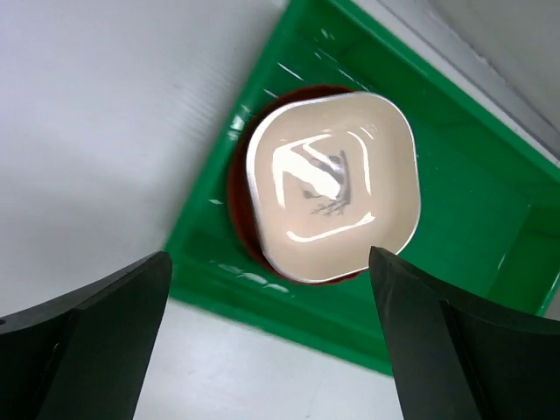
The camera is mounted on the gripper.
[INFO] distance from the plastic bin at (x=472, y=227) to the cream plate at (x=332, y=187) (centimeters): 18.5
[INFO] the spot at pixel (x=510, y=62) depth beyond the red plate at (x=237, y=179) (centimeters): 8.8
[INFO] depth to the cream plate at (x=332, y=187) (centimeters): 29.4
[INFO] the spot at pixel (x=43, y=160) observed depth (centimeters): 24.9
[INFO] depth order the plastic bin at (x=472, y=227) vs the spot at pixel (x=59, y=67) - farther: plastic bin at (x=472, y=227)
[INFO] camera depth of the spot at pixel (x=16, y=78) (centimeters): 23.6
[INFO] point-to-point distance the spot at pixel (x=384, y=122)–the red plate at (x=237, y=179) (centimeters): 12.9
